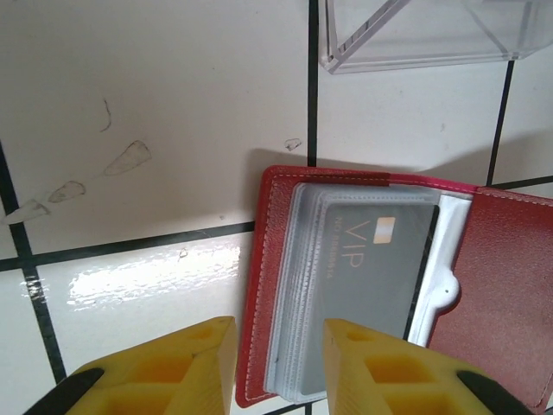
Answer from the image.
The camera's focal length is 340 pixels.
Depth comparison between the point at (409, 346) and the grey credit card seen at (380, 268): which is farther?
The grey credit card seen at (380, 268)

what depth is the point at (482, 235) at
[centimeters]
15.1 cm

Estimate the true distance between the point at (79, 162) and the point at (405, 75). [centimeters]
12.3 cm

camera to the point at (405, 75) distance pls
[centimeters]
13.6 cm

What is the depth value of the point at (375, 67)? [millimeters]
129 mm

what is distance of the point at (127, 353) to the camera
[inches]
2.7 in

